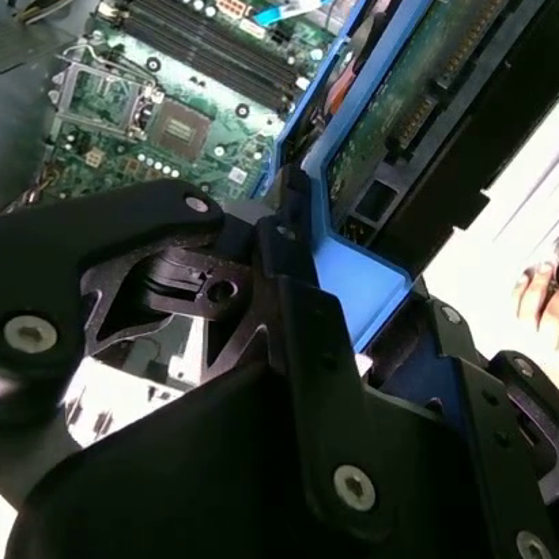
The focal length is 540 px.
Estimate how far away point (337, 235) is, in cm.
12.8
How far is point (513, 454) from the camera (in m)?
0.085
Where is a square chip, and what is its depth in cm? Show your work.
Position in the image: (180, 129)
Edge pixels: (155, 119), (204, 141)
Span in pixels = sqrt((204 - 155)^2 + (141 - 119)^2) = 54 px
Physical span ≈ 4.2 cm
Depth = focal length * physical span / span in pixels = 540 * 4.2 / 54 = 42.0 cm
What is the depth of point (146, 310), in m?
0.107
